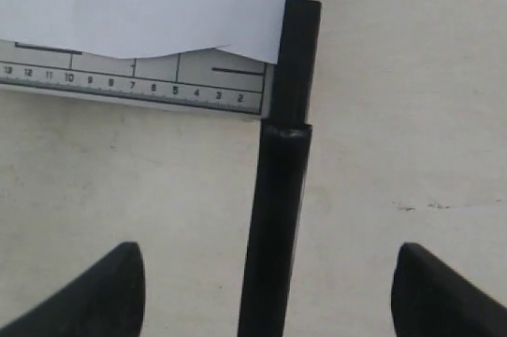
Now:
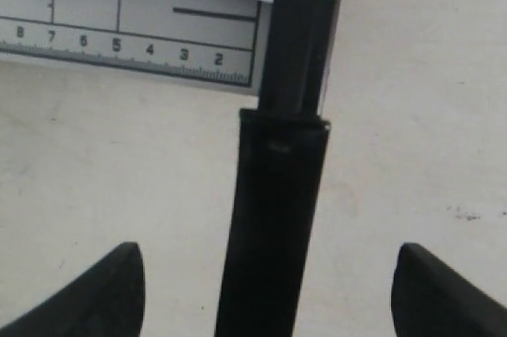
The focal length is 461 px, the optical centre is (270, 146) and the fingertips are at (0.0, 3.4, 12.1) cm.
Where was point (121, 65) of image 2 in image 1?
[177, 103]
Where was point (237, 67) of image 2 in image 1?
[252, 103]
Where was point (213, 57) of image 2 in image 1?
[237, 97]
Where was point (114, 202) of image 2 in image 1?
[154, 207]
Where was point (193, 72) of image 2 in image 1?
[223, 106]
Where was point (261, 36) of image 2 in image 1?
[267, 83]
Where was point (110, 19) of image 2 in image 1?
[172, 74]
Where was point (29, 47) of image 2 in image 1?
[116, 91]
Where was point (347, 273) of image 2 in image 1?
[326, 253]
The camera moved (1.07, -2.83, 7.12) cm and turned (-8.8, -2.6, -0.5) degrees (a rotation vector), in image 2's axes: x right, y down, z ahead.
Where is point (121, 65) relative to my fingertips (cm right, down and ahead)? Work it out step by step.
In image 1: (177, 103)
Lens distortion: small
Without the rotation = (177, 103) rotated by (8.8, 2.6, 0.5) degrees = (197, 30)
Shift in x = 197 - 121 = 76 px
Pixels from centre = 197 - 270 = -73 px
Depth = (focal length × move right - pixels from centre × move ahead) / shift = (461 × 1.07 - (-73) × 7.12) / 76 = (493.27 - (-519.76)) / 76 = 1013.03 / 76 = 13.3 cm
Right of the camera = (x - centre x) × depth / focal length = (121 - 270) × 13.3 / 461 = -4.3 cm
Down from the camera = (y - centre y) × depth / focal length = (65 - 146) × 13.3 / 461 = -2.3 cm
From the fingertips = (right, down, depth) - fingertips = (-4.3, -2.3, 13.3) - (0.0, 3.4, 12.1) = (-4.3, -5.7, 1.2) cm
Is that point where the fingertips would close? no
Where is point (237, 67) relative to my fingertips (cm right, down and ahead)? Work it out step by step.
In image 1: (252, 103)
Lens distortion: small
Without the rotation = (252, 103) rotated by (8.8, 2.6, 0.5) degrees = (273, 30)
Shift in y = 30 - 67 = -37 px
Pixels from centre = 30 - 146 = -116 px
Depth = (focal length × move down - pixels from centre × move ahead) / shift = (461 × (-2.83) - (-116) × 7.12) / (-37) = (-1304.63 - (-825.92)) / (-37) = -478.71 / (-37) = 12.9 cm
Right of the camera = (x - centre x) × depth / focal length = (237 - 270) × 12.9 / 461 = -0.9 cm
Down from the camera = (y - centre y) × depth / focal length = (67 - 146) × 12.9 / 461 = -2.2 cm
From the fingertips = (right, down, depth) - fingertips = (-0.9, -2.2, 12.9) - (0.0, 3.4, 12.1) = (-0.9, -5.6, 0.8) cm
Is that point where the fingertips would close? no
